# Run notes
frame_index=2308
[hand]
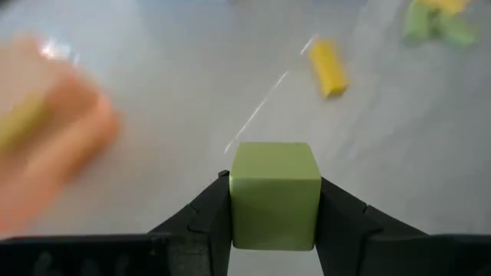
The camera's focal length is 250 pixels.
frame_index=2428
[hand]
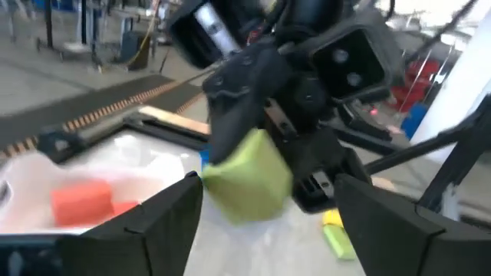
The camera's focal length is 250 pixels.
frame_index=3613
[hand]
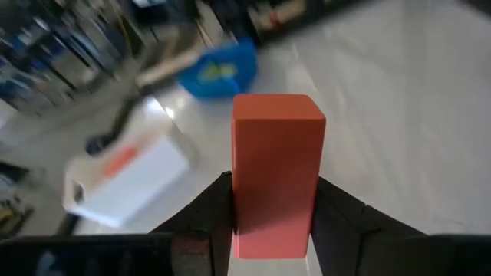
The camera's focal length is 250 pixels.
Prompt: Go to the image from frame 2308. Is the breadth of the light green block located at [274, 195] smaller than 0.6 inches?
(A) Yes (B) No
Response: B

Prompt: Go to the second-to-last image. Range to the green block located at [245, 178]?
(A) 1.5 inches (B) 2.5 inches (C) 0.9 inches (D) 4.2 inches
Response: D

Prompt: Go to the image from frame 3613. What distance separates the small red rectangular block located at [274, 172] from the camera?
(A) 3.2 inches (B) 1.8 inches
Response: A

